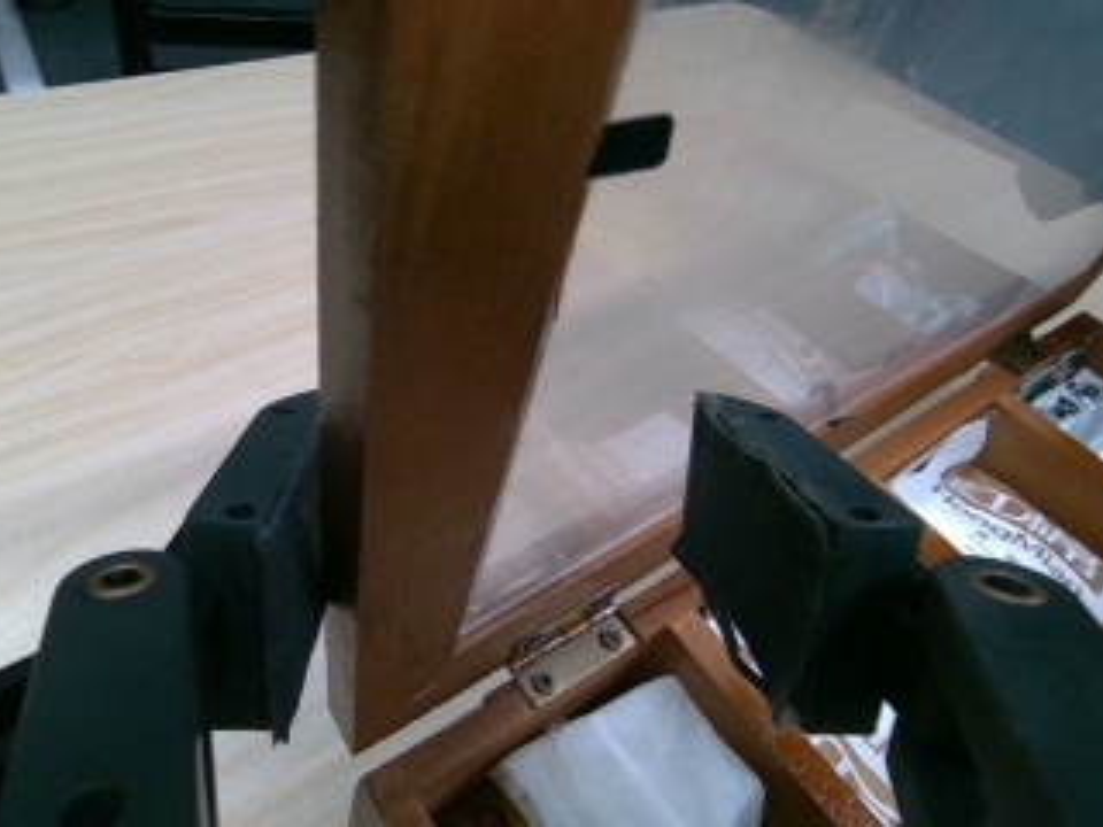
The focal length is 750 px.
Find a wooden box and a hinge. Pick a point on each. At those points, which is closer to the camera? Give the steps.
Wooden box: at (436, 342), depth ≈ 5.9 cm
Hinge: at (573, 646), depth ≈ 13.5 cm
Comparison: 5.9 < 13.5
Closer: wooden box
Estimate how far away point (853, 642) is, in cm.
7.3
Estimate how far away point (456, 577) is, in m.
0.09
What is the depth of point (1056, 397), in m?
0.21
